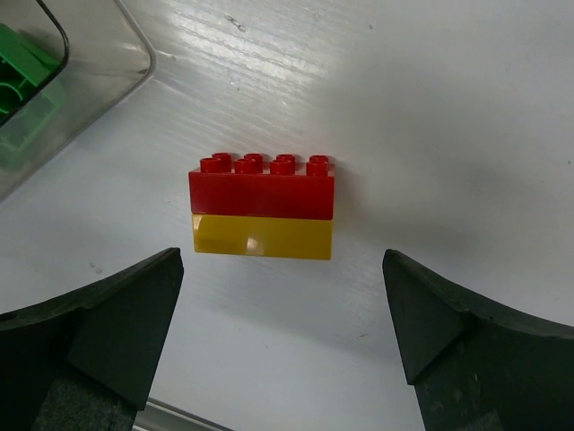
From the fingertips, the distance to the yellow brick located at (298, 238) comes to 13mm.
